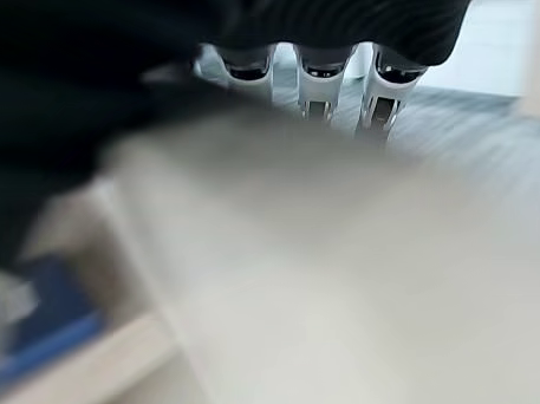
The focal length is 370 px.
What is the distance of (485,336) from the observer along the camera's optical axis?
83mm

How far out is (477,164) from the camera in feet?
0.38

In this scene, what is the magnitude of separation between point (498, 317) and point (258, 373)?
74 mm

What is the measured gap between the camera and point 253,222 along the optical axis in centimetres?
7.6

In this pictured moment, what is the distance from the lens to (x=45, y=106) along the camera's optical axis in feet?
0.19

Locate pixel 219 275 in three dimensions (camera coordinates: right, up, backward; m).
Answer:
(-0.016, -0.023, -0.113)

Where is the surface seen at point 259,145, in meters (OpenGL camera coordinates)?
(-0.003, 0.016, -0.114)

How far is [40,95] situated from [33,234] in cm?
5.0

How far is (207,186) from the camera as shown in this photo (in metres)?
0.08

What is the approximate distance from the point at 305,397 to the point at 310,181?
2.68 inches

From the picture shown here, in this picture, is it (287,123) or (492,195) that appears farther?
(287,123)

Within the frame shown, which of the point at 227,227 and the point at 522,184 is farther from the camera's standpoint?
the point at 522,184

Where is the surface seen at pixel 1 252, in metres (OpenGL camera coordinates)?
(-0.067, -0.012, -0.088)

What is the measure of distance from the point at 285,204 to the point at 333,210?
0.085 ft

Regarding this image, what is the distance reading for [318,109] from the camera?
0.17 m

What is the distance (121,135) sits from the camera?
7.4cm

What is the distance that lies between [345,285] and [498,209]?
3.3 centimetres

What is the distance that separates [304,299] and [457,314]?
3.4cm

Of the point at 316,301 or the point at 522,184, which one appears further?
the point at 522,184

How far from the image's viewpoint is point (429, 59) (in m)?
0.10

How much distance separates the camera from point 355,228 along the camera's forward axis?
73 mm
